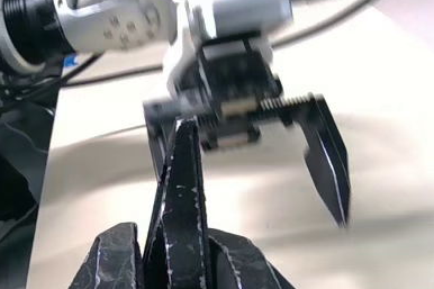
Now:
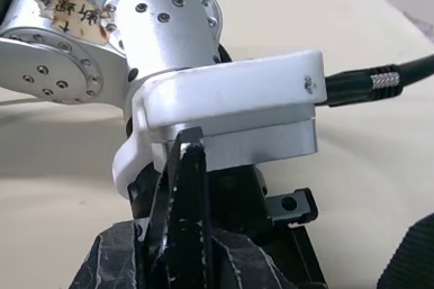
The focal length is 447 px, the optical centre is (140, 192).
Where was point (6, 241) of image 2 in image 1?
out of view
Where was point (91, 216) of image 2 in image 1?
out of view
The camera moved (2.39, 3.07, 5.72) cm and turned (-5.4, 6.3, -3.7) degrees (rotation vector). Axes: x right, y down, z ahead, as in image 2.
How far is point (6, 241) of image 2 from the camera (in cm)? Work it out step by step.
In image 1: out of view, so can't triangulate
Estimated depth ≈ 22.1 cm
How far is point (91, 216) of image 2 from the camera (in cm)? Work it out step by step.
In image 1: out of view, so can't triangulate
Estimated depth ≈ 22.8 cm
